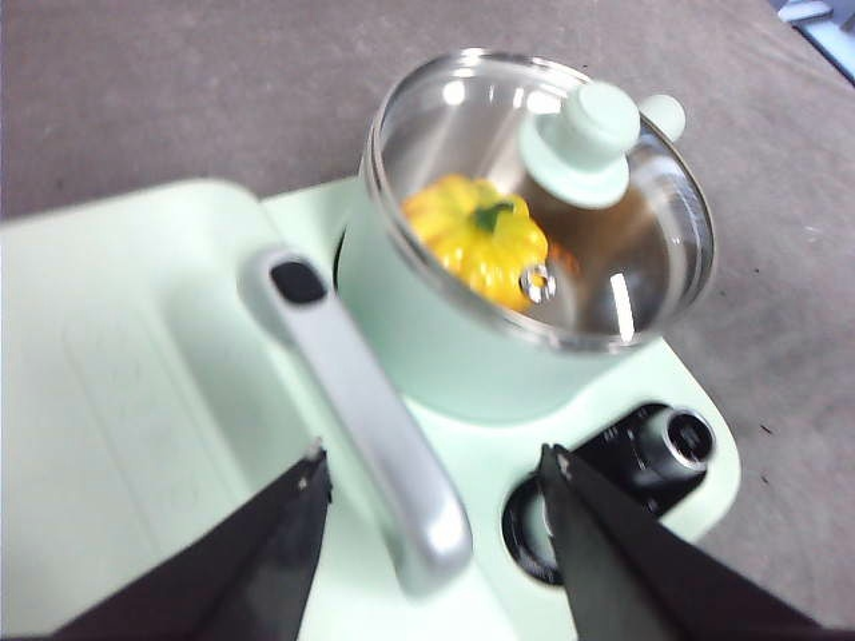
Prompt: side-to-side offset of the pumpkin at (480, 239) from fingertips
No need to be exact.
Response: right 2 cm

Prompt: What is the current distance between the fingertips and the steamer at (441, 362)? No need to be exact.
Response: 13 cm

Prompt: How far in front of the tool tip does the pumpkin at (480, 239) sit along the tool axis, ignoring sideways offset? No need to be exact.
Response: 17 cm

